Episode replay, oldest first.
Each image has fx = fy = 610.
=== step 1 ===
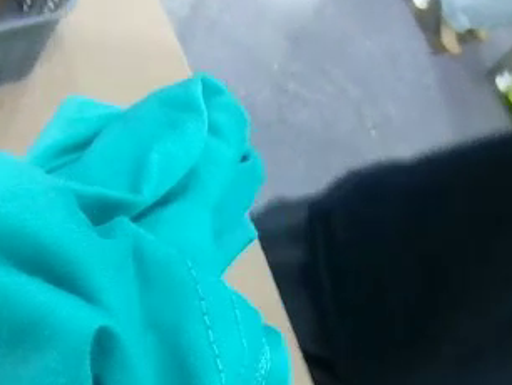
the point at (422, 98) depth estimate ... 76.8 in
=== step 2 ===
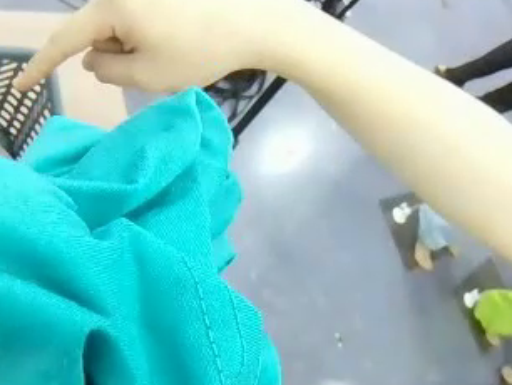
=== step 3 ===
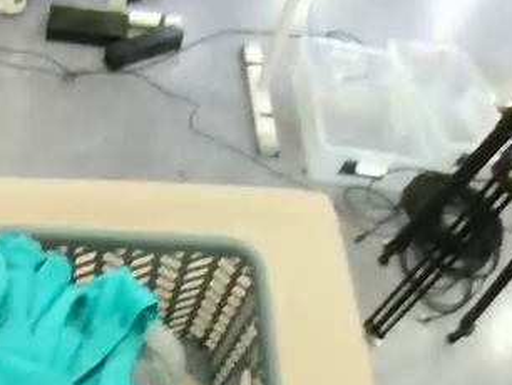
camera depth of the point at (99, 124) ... 68.1 in
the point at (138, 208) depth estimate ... 20.4 in
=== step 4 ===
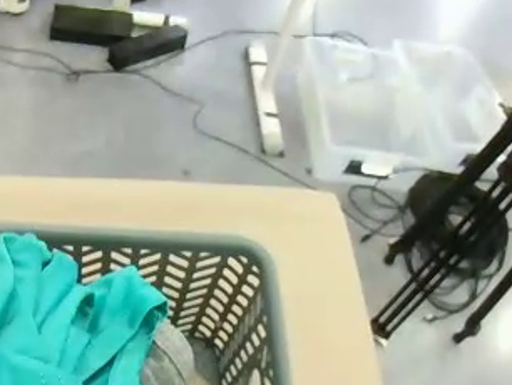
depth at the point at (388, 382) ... 55.9 in
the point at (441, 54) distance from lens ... 85.6 in
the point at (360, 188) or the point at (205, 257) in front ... The point at (205, 257)
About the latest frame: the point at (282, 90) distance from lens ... 79.2 in
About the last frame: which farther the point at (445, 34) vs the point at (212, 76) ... The point at (445, 34)
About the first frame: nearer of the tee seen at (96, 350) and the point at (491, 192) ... The tee seen at (96, 350)
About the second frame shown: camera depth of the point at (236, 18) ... 12.4 in
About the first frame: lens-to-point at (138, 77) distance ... 21.7 in
